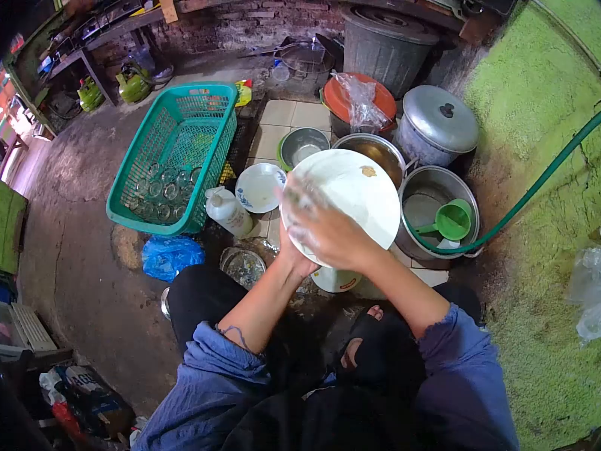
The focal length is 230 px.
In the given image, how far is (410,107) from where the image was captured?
0.662 m

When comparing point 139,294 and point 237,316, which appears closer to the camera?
point 237,316

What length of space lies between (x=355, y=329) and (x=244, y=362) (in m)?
0.497

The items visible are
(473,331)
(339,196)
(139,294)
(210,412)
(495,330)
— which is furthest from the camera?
(139,294)

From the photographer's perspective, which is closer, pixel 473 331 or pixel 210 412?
pixel 210 412

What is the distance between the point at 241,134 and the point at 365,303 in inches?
33.29

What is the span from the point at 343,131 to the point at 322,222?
0.733 metres

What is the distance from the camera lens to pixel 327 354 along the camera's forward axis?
2.163ft

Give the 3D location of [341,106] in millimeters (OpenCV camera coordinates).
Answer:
(151, -456, 797)

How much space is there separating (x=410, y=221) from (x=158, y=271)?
39.01 inches

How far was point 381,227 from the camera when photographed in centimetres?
38.4

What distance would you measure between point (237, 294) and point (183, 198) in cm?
49.7

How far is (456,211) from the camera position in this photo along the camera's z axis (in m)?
0.789

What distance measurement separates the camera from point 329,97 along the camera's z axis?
816 mm

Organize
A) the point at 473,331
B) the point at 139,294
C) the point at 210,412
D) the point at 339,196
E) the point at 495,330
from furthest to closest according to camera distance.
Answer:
the point at 139,294 > the point at 495,330 > the point at 339,196 > the point at 473,331 > the point at 210,412

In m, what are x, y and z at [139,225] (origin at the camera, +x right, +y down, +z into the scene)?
(-0.511, 0.004, 0.606)

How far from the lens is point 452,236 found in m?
0.732

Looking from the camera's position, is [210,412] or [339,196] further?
[339,196]

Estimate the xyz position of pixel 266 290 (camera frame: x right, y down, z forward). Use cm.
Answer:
(-5.4, 10.0, 34.6)

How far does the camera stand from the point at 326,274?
0.822 meters

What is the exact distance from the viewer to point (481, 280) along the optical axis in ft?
2.047

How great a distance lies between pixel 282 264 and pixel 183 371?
9.14 inches

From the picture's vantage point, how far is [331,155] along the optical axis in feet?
1.256
